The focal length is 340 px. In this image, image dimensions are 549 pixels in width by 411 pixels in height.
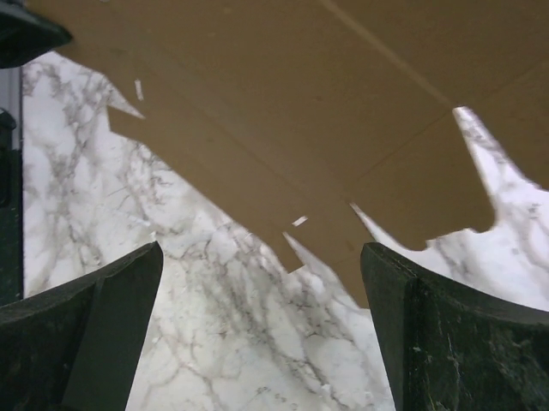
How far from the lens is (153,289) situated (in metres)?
0.14

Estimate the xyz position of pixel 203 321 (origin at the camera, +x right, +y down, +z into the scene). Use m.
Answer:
(-0.082, 0.130, 0.382)

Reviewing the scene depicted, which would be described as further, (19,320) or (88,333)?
(88,333)

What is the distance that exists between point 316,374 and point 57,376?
0.31 m

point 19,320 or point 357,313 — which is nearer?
point 19,320

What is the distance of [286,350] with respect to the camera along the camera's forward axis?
35.7 centimetres

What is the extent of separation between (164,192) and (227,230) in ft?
0.38

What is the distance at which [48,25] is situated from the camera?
0.889 ft

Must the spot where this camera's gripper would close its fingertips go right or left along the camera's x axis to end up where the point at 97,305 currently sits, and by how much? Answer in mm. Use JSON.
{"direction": "left", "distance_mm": 43}

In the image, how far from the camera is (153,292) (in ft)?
0.46

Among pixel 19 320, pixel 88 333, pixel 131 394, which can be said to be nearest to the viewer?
pixel 19 320

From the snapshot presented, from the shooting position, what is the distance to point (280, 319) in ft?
1.22

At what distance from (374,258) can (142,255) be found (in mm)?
89

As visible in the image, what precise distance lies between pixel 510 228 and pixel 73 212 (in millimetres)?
568

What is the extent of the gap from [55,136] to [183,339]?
1.342 feet

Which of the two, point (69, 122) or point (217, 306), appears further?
point (69, 122)

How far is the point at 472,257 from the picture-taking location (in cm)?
38.0

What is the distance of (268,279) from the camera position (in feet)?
1.30

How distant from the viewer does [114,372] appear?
10.4cm

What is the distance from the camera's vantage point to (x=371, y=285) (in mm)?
138

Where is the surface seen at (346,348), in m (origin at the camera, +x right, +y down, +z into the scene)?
(0.073, 0.148, 0.352)

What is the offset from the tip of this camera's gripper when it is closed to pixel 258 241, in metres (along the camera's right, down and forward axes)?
(-0.015, 0.025, 0.271)

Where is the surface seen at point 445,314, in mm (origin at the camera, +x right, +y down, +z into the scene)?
(40, 25, 79)

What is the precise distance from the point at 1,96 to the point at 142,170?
36.5 centimetres

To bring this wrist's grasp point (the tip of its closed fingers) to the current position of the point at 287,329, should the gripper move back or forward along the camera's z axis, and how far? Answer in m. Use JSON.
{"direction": "forward", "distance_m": 0.218}

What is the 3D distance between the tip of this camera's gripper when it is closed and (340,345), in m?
0.25

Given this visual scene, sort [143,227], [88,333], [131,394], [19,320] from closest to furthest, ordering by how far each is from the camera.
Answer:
1. [19,320]
2. [88,333]
3. [131,394]
4. [143,227]
